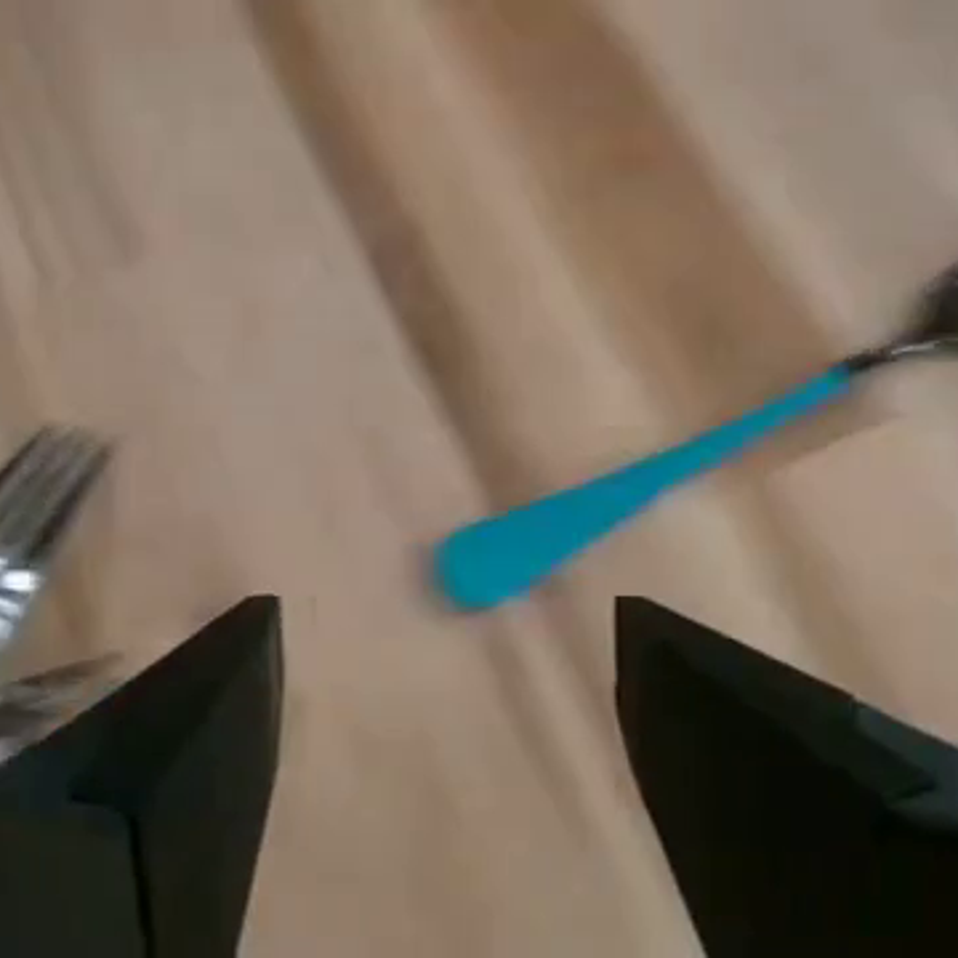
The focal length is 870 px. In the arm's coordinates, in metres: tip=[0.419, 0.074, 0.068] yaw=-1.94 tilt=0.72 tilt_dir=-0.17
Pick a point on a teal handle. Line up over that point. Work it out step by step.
Teal handle: pixel (498, 557)
Where the gripper would land: (486, 693)
Error right in the image ≈ 0.004 m
Error up in the image ≈ 0.028 m
Image right, in the arm's axes = (cos(yaw), sin(yaw)) = (cos(-1.94), sin(-1.94)) = (-0.361, -0.933)
Image up, in the arm's axes = (-sin(yaw), cos(yaw)) = (0.933, -0.361)
Move = error right * image right + error up * image up = 0.004 * (-0.361, -0.933) + 0.028 * (0.933, -0.361) = (0.025, -0.014) m
Goal = tip + move = (0.419, 0.074) + (0.025, -0.014) = (0.444, 0.060) m
Length of the move = sqrt(0.025^2 + (-0.014)^2) = 0.029 m
Lined up to begin with (within 0.02 m)? 0.029 >= 0.02, so no
